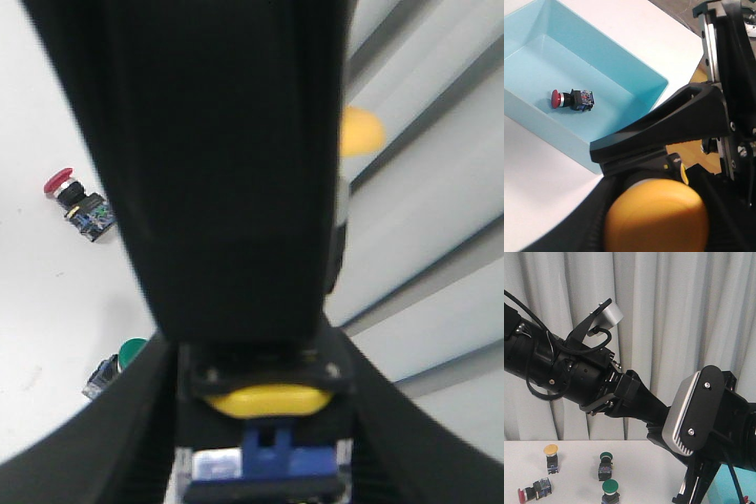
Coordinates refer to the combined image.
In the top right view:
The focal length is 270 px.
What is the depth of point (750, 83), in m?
0.147
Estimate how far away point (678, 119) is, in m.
0.149
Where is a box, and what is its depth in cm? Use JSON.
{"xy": [626, 119], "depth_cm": 61.7}
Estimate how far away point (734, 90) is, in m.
0.156
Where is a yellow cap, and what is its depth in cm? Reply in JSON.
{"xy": [656, 221], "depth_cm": 9.0}
